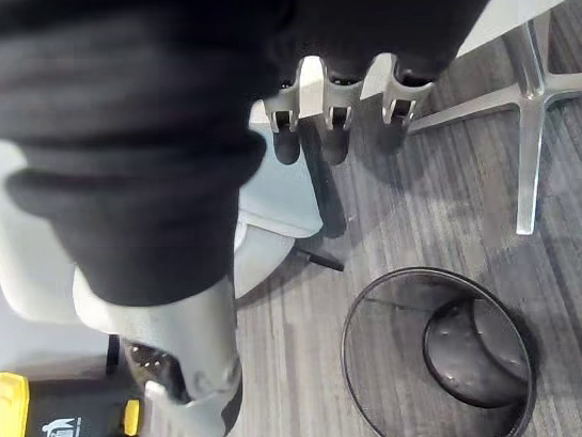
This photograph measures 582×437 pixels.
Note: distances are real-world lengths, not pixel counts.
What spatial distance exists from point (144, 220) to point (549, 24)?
82.2 centimetres

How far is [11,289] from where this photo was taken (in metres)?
0.788

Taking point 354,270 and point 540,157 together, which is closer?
point 540,157

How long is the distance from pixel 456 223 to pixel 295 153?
1.860ft

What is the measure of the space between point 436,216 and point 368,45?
65.1 centimetres

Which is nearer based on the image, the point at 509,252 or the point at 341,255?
the point at 509,252

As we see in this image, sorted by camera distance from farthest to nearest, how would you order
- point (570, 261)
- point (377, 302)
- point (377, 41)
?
point (377, 302) → point (570, 261) → point (377, 41)

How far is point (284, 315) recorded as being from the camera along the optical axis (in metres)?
0.861

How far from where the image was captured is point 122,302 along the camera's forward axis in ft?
0.197

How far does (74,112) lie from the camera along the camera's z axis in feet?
0.149

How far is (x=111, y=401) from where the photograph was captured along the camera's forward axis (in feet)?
3.853

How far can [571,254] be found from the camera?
511 millimetres

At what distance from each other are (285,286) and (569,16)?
2.644 feet

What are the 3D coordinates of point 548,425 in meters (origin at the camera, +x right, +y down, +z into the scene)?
(0.383, 0.308, 0.459)

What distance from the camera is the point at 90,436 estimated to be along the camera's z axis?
106.9cm

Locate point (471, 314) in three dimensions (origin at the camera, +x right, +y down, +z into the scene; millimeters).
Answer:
(308, 164, 545)

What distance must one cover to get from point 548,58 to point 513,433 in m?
0.630

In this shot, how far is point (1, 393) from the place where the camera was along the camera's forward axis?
1.130 metres

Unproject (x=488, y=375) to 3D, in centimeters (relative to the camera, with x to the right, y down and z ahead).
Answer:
(31.5, 25.0, 50.2)

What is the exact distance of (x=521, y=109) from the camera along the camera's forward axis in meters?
0.554

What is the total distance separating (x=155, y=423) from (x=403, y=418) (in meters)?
0.976

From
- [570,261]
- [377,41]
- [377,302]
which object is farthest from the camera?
[377,302]

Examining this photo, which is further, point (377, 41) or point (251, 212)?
point (251, 212)
